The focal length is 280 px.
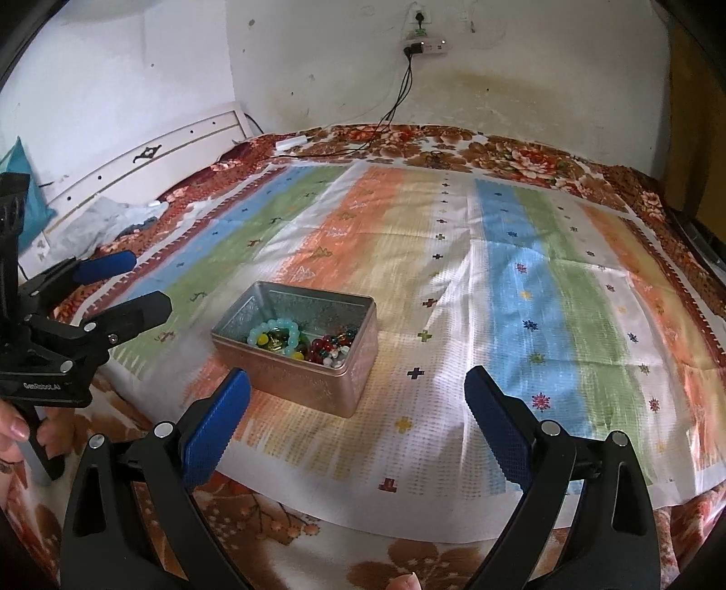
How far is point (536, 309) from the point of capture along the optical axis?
1.080ft

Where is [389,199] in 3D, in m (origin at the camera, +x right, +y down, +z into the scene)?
(0.063, -0.224, 0.611)

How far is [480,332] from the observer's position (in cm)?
30.9

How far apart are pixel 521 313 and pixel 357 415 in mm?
249

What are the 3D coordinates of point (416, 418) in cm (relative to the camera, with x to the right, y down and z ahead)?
(4.7, 10.4, 22.1)

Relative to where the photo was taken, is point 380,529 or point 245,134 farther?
point 245,134

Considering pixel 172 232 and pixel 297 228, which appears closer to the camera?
pixel 297 228

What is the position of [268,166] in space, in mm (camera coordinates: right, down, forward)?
(-347, -484, 914)

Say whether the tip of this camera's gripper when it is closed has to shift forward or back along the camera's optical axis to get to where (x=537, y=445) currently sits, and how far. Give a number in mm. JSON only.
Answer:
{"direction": "back", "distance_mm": 67}

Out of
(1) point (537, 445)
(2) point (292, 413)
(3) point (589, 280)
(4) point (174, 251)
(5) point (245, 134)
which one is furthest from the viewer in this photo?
(5) point (245, 134)

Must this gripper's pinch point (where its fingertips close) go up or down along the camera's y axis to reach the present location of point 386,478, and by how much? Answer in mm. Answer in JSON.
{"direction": "down", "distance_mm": 106}

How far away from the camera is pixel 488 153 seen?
840mm

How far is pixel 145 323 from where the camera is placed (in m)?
0.108

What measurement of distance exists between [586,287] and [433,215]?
1.079 ft

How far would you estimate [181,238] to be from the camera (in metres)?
0.553

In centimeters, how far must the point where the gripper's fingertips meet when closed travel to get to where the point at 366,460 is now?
11.9

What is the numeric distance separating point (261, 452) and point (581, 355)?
1.216ft

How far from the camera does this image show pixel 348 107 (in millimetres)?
1029

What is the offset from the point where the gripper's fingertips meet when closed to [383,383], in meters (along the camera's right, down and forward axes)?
(0.020, 0.047, 0.131)

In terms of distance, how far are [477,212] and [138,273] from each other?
2.419ft

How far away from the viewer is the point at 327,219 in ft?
1.812

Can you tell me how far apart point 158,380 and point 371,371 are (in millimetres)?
259

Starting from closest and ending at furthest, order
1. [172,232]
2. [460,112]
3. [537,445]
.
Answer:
[537,445]
[172,232]
[460,112]

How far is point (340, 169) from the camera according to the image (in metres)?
0.805

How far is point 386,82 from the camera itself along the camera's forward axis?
0.899m

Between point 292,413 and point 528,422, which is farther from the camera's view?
point 292,413

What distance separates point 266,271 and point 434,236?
0.949 ft
